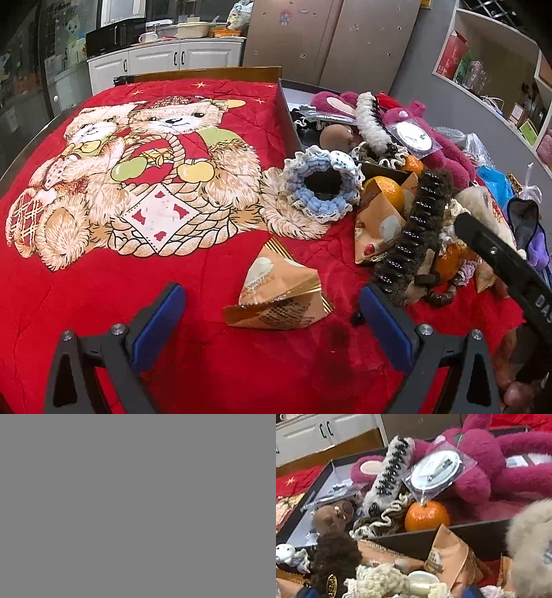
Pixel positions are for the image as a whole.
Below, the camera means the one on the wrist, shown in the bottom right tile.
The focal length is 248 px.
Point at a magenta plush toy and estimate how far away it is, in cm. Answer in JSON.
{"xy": [509, 471], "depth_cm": 21.7}
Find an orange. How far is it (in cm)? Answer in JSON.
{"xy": [427, 515], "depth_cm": 20.1}
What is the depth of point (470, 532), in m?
0.17
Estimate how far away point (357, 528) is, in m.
0.24
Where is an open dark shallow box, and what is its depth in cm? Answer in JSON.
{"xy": [492, 531], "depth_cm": 16.8}
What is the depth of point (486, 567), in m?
0.17
